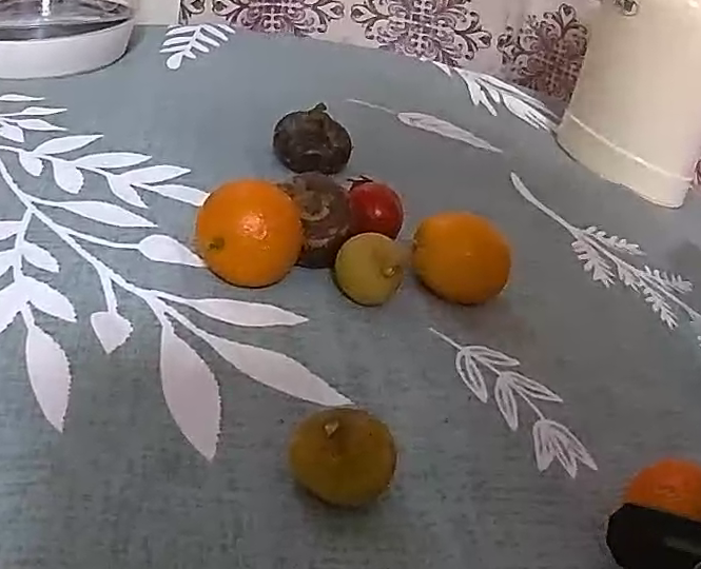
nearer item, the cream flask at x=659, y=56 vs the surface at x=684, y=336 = surface at x=684, y=336
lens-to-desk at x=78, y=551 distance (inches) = 5.1
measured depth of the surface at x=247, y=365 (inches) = 8.0
